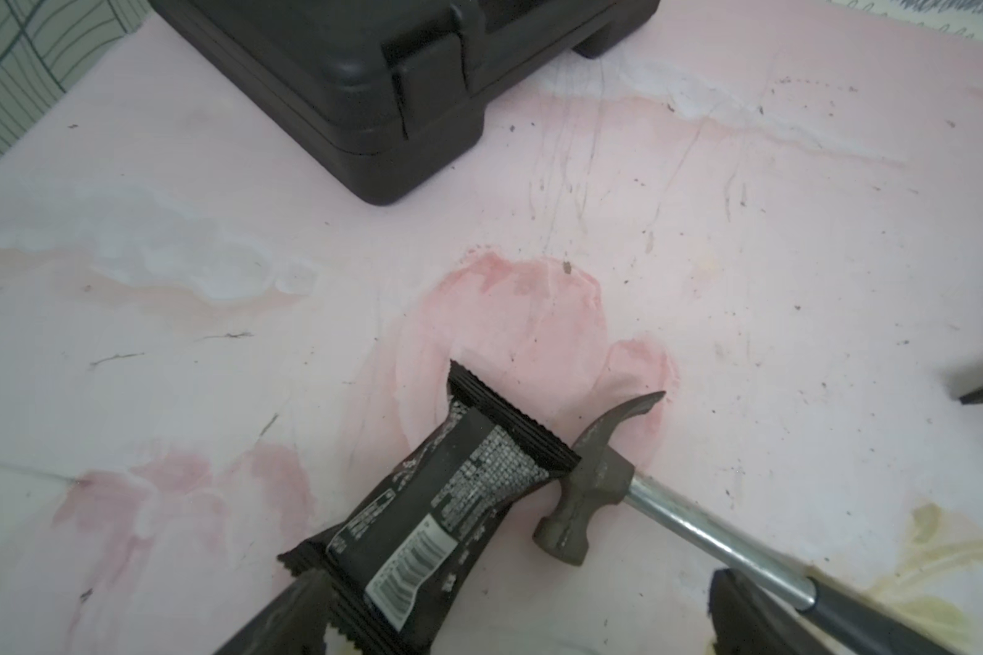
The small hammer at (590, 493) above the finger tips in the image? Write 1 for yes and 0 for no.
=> 1
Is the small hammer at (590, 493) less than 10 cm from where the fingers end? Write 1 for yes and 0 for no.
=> 1
